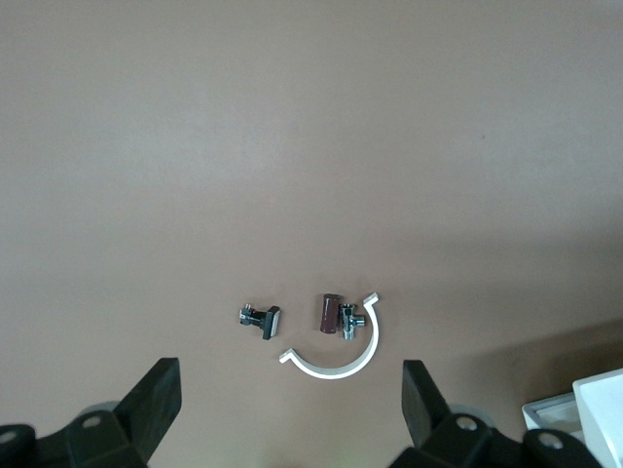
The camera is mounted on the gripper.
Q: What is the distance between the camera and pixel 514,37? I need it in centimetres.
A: around 57.3 centimetres
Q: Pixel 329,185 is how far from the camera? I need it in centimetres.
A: around 61.5 centimetres
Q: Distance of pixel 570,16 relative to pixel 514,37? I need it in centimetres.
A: around 8.5 centimetres
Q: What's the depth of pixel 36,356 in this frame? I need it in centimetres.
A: around 67.5 centimetres
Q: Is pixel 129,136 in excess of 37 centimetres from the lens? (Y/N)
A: Y
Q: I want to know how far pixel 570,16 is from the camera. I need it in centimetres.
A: around 56.5 centimetres
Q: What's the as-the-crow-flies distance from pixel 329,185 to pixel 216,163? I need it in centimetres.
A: around 18.8 centimetres
